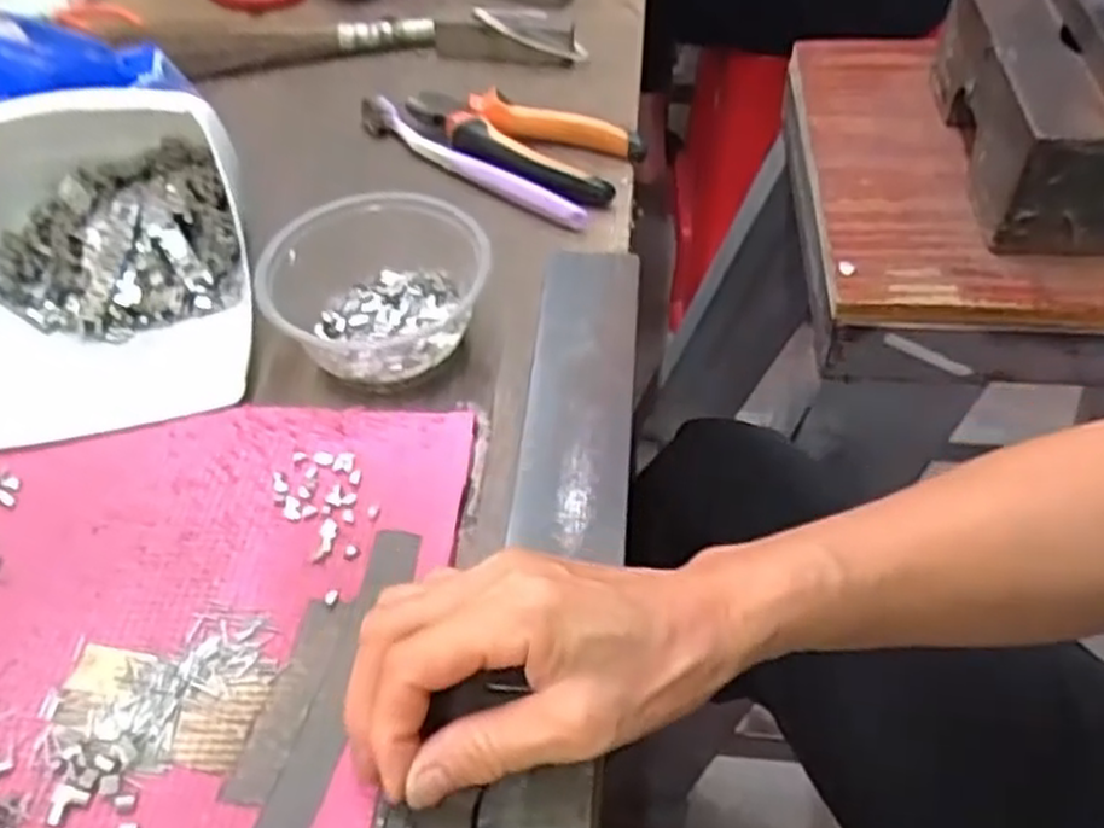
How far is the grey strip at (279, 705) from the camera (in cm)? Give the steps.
Edges: (337, 605), (241, 803)
True size parallel to the image plane ≈ 8.1 cm
Size in pixels = sqrt((337 - 241)^2 + (803 - 605)^2) = 220 px
Focal length ≈ 920 px
Distance from the camera = focal length * true size / size in pixels = 920 * 8.1 / 220 = 33.9 cm
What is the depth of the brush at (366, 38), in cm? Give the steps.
Edges: (109, 35), (569, 64)
True size parallel to the image plane ≈ 32.0 cm
Size in pixels = sqrt((569 - 109)^2 + (64 - 35)^2) = 461 px
Distance from the camera = focal length * true size / size in pixels = 920 * 32.0 / 461 = 63.9 cm
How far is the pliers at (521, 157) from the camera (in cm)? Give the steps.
Edges: (406, 98), (616, 193)
True size parallel to the image plane ≈ 14.0 cm
Size in pixels = sqrt((616 - 406)^2 + (193 - 98)^2) = 230 px
Distance from the camera = focal length * true size / size in pixels = 920 * 14.0 / 230 = 56.0 cm
